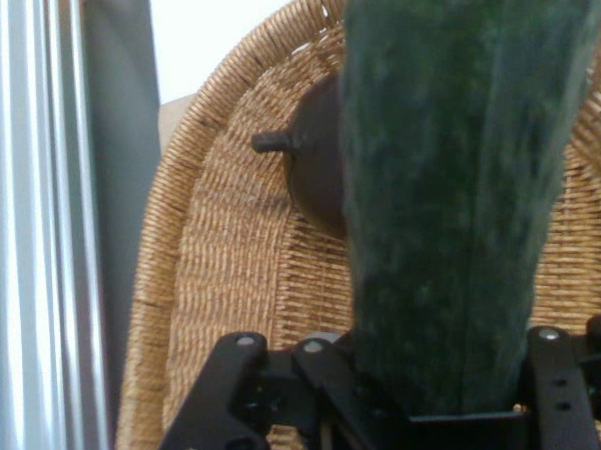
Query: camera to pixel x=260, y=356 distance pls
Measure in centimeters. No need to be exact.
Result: 14
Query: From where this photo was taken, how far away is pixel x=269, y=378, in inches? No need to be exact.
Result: 5
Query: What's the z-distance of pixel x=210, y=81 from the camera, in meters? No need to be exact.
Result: 0.30
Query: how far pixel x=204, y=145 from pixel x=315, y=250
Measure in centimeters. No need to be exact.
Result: 8
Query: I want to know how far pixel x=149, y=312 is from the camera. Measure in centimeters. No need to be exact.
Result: 30
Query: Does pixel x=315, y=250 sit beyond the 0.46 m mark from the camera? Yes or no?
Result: no
